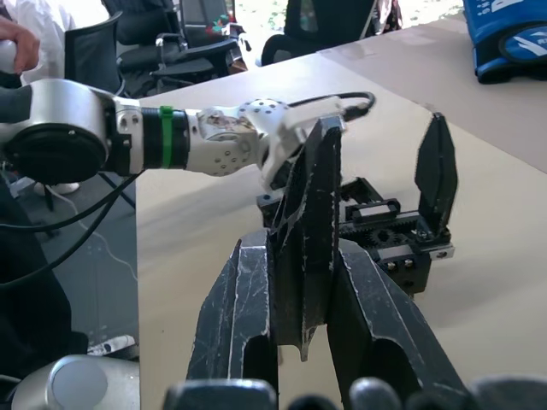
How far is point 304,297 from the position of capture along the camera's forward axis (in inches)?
3.06

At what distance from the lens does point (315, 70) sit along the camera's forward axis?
0.636 meters

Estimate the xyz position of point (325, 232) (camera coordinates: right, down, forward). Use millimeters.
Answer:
(10, 7, 72)

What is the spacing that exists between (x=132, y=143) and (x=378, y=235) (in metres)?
0.212

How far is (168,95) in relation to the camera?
2.156 ft

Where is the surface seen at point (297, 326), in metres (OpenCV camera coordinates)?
(0.005, 0.031, 0.083)

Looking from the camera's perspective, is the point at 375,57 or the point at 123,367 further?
the point at 375,57

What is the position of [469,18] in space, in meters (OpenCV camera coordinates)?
(0.330, -0.315, 0.567)

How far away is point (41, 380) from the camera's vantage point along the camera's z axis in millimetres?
329

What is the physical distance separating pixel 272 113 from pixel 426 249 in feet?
0.637

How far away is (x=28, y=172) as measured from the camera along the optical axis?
0.248 metres

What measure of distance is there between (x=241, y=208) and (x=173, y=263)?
0.089 m

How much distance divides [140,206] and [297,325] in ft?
1.100

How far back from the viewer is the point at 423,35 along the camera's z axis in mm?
700

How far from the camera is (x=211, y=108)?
1.048 feet

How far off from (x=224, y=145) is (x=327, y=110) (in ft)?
0.368

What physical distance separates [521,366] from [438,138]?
0.142 m

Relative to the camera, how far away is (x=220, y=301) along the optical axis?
0.210 ft

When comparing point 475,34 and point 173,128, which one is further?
point 475,34

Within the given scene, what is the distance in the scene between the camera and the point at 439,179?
17.2 centimetres

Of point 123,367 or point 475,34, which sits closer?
point 123,367

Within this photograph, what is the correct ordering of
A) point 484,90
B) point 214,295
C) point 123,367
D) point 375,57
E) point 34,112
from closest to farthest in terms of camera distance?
point 214,295 < point 34,112 < point 123,367 < point 484,90 < point 375,57

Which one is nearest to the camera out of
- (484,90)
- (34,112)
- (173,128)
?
(34,112)
